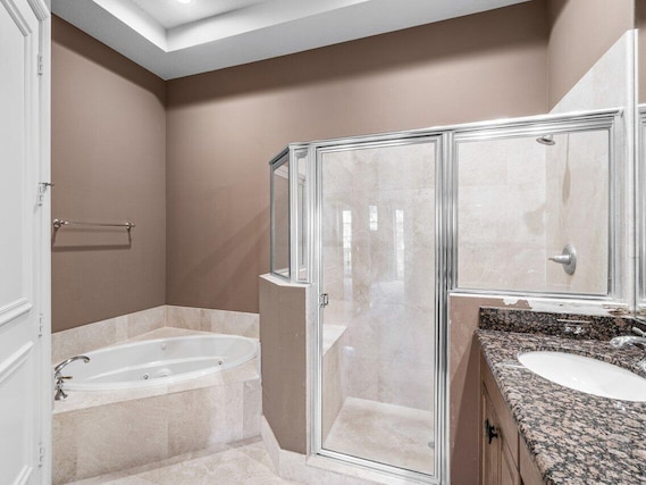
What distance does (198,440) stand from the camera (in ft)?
6.62

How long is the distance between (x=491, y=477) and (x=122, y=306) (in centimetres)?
272

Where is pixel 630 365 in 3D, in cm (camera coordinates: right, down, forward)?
(95, 38, 108)

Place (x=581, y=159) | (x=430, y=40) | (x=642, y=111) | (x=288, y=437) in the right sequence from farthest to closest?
(x=430, y=40) → (x=288, y=437) → (x=581, y=159) → (x=642, y=111)

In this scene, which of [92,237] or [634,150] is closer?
[634,150]

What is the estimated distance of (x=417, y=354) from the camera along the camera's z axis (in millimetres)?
2035

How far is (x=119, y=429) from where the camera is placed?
1829mm

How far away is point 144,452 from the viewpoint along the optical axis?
6.20 ft

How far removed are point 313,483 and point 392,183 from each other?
173 cm

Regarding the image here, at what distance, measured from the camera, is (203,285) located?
3.03 meters

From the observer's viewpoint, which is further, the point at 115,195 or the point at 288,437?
the point at 115,195

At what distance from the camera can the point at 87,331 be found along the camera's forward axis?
2.40 meters

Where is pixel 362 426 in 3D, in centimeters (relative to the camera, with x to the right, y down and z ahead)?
(24, 111, 204)

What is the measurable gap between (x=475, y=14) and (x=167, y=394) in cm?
314

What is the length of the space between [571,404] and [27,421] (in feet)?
6.16

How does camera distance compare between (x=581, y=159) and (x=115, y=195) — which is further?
(x=115, y=195)

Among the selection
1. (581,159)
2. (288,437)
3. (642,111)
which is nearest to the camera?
(642,111)

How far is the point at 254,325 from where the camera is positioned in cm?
288

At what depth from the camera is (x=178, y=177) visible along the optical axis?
10.2 feet

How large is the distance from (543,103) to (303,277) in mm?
1916

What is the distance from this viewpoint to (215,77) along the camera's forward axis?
2.97m

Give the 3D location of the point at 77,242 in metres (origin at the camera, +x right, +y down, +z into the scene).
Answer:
(-1.80, 0.00, 2.38)

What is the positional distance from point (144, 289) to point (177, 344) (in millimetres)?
587
